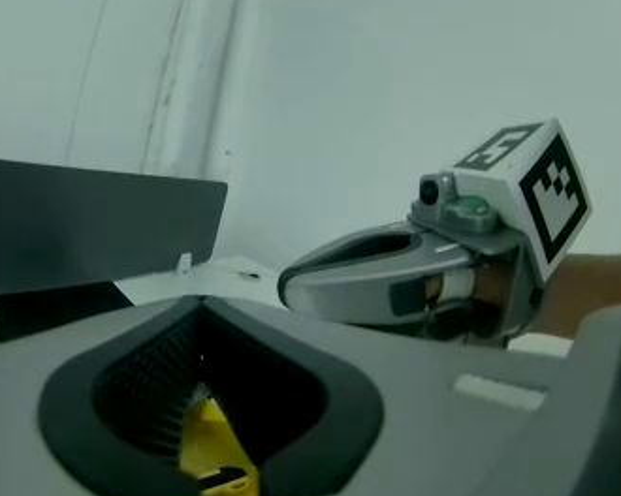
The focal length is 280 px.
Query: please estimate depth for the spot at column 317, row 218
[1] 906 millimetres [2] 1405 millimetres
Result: 1
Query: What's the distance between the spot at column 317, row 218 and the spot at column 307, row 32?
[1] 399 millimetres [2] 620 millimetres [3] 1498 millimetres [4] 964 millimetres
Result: 2
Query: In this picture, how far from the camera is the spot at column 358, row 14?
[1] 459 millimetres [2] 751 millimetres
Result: 2
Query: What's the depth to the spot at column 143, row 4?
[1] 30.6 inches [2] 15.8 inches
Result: 2
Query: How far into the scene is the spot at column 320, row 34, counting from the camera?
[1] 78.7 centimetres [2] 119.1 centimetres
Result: 1
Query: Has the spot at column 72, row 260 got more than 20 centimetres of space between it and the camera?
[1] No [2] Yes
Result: 2
